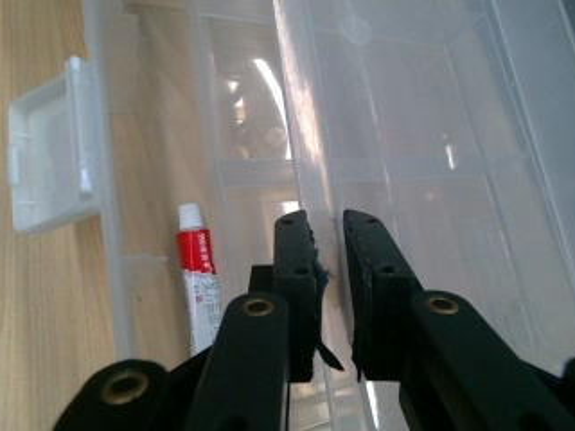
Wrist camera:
Along the viewing direction, how far away is the latch at column 56, row 157? In mm, please. A rough figure will do. Answer in JSON.
Answer:
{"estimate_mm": 181}
Estimate the distance from the camera to point column 406, row 345. In mm, please. A rough figure will do. Answer in JSON.
Answer:
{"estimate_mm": 75}
Guess how far point column 137, row 151 is from the lens. In mm, please. A rough figure will do. Answer in JSON.
Answer:
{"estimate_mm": 267}
From the camera, how far is the tube at column 198, row 270? In mm, please. A rough figure will do. Answer in JSON.
Answer:
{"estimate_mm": 238}
From the camera's point of view, which is nearer: point column 38, row 45 or point column 450, row 322? Answer in JSON.
Answer:
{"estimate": "point column 450, row 322"}
please estimate depth for point column 173, row 169
In mm, please. A rough figure will do. Answer in JSON.
Answer:
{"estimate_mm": 273}
What distance is there between the tube at column 198, row 270 and the latch at column 56, row 157? In mm, please. A rough figure will do. Answer in JSON.
Answer:
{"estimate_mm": 99}
What's the 3D distance point column 63, row 245 to point column 450, row 322? In mm, please. A rough figure will do. Answer in JSON.
Answer:
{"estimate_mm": 234}
